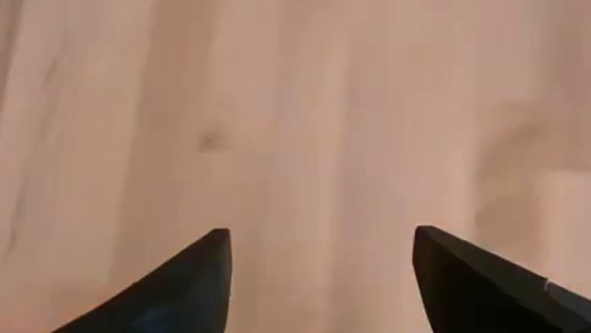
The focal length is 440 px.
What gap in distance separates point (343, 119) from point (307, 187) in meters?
0.05

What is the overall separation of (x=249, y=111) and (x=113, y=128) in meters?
0.09

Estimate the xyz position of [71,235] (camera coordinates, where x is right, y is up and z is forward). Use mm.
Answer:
(-146, -45, 280)

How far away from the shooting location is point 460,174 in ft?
1.00

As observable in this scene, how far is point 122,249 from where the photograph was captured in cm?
28.0

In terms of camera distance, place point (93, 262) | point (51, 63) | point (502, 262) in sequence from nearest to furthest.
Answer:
point (502, 262)
point (93, 262)
point (51, 63)

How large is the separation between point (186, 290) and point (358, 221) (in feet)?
0.75

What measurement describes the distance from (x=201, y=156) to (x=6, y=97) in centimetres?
14.2

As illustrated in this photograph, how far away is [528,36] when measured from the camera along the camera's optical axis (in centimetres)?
32.7

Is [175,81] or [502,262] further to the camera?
[175,81]

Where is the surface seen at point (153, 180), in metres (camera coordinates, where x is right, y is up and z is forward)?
(-0.094, -0.010, 0.290)

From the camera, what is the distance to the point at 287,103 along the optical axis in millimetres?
306

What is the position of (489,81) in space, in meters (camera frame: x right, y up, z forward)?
(0.136, 0.060, 0.318)

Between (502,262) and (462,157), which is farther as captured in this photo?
(462,157)

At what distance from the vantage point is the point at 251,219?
28.9 centimetres

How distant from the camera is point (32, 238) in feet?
0.91

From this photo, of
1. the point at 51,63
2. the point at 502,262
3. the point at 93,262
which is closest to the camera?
the point at 502,262

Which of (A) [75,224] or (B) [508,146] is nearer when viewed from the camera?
(A) [75,224]

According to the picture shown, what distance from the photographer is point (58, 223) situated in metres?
0.28

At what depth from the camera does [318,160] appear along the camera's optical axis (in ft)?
0.98

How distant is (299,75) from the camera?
31.1 centimetres

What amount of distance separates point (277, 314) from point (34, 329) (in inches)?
6.05

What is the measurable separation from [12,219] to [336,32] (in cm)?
25.3
